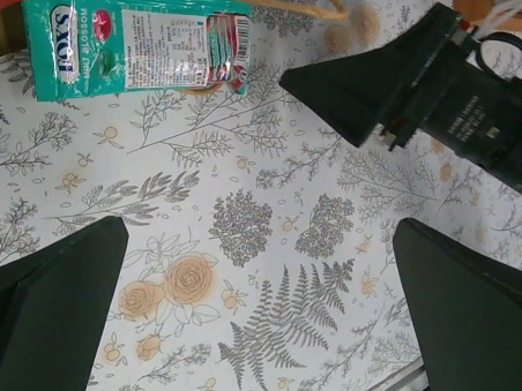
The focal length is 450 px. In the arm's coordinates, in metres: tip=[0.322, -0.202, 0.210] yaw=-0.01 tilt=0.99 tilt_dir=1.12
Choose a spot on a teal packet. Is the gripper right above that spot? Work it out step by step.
Teal packet: pixel (124, 27)
Where the gripper would land: (106, 189)
Gap right in the picture ≈ 0.001 m
Gap up in the picture ≈ 0.104 m
Picture right, in the arm's axes = (cos(yaw), sin(yaw)) = (cos(-0.01), sin(-0.01)) = (1.000, -0.010)
Picture up, in the arm's axes = (-sin(yaw), cos(yaw)) = (0.010, 1.000)
Move = gap right × picture right + gap up × picture up = 0.001 × (1.000, -0.010) + 0.104 × (0.010, 1.000) = (0.002, 0.104) m
Goal = tip + move = (0.322, -0.202) + (0.002, 0.104) = (0.324, -0.098) m
Length of the move = √(0.002² + 0.104²) = 0.104 m
Lined up (within 0.02 m)? 0.104 ≥ 0.02, so no
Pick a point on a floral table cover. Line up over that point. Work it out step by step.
Floral table cover: pixel (260, 311)
Where the gripper would land: (106, 189)
Gap right in the picture ≈ 0.128 m
Gap up in the picture ≈ -0.111 m
Picture right, in the arm's axes = (cos(yaw), sin(yaw)) = (cos(-0.01), sin(-0.01)) = (1.000, -0.010)
Picture up, in the arm's axes = (-sin(yaw), cos(yaw)) = (0.010, 1.000)
Move = gap right × picture right + gap up × picture up = 0.128 × (1.000, -0.010) + (-0.111) × (0.010, 1.000) = (0.127, -0.112) m
Goal = tip + move = (0.322, -0.202) + (0.127, -0.112) = (0.449, -0.314) m
Length of the move = √(0.127² + (-0.112)²) = 0.169 m
Lined up to begin with (within 0.02 m)? 0.169 ≥ 0.02, so no
